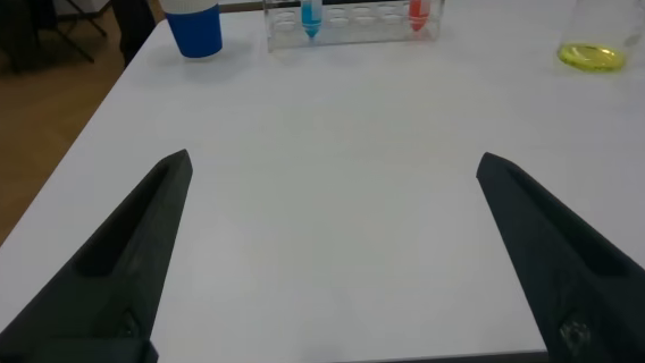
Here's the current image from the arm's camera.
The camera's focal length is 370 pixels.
**Question:** How far is the surface at (42, 111) beyond the surface at (269, 294) as seen from the camera?
**Answer:** 59.8 inches

**Question:** Range to the surface at (595, 136)?
**Answer:** 14.0 inches

**Question:** Please verify whether the lens is less than 19 inches from the surface at (576, 183). Yes or no?
**Answer:** yes

**Question:** I'm checking: the surface at (522, 100) further than 30 inches from the camera? Yes or no?
**Answer:** no

**Question:** Looking at this photo, is the surface at (103, 0) or the surface at (561, 144) farther from where the picture was taken?
**Answer:** the surface at (103, 0)

**Question:** how far between the surface at (103, 0) and the surface at (42, 111)
**Answer:** 54.8 inches

